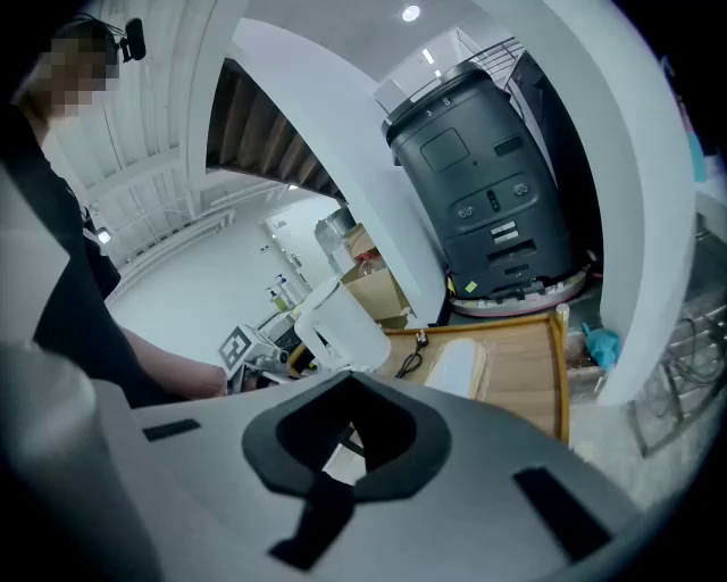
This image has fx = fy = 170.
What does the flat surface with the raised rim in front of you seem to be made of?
It seems to be made of light brown wood.
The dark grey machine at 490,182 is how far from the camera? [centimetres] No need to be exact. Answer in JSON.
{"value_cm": 49}
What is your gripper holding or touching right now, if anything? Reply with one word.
Nothing
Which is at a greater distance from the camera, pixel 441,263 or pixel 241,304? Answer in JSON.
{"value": "pixel 241,304"}
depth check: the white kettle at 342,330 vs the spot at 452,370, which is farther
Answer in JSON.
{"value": "white kettle"}
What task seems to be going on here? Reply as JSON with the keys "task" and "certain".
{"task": "unclear, possibly handling items on or near a wooden tray", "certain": false}
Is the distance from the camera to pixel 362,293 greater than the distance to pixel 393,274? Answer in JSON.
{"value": true}
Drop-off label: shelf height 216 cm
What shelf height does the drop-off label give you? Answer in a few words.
216 cm
